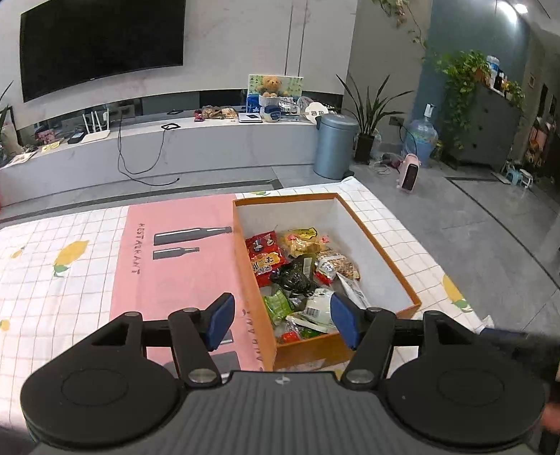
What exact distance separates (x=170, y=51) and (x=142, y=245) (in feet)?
4.483

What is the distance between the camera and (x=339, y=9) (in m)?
1.392

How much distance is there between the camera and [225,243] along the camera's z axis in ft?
1.794

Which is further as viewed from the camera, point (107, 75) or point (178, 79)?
point (178, 79)

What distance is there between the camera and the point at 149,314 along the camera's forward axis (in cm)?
38.8

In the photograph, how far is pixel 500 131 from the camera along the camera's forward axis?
2041 mm

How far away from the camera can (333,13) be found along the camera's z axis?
4.613 ft

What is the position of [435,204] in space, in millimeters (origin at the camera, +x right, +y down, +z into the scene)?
(1055, -160, 1589)

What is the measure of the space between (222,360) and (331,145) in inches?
58.09

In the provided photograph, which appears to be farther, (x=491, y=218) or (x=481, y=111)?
(x=481, y=111)

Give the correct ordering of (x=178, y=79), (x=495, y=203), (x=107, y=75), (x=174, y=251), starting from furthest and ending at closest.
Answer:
1. (x=495, y=203)
2. (x=178, y=79)
3. (x=107, y=75)
4. (x=174, y=251)

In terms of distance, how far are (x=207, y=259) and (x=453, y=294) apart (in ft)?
1.702

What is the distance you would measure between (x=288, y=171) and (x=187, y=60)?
1015 millimetres

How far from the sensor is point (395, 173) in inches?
75.17

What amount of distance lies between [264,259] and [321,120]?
1342mm

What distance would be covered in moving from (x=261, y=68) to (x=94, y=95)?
1.158 m

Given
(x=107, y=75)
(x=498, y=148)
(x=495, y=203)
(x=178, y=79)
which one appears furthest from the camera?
(x=498, y=148)

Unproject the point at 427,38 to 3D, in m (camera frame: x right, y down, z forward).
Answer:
(1.260, -1.633, 1.598)

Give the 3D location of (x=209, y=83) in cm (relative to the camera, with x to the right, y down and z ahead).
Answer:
(-46.5, -95.6, 154.4)

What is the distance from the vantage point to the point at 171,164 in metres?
1.552

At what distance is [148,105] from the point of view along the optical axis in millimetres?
1520

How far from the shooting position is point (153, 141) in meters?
1.422

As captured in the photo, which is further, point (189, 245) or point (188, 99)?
point (188, 99)
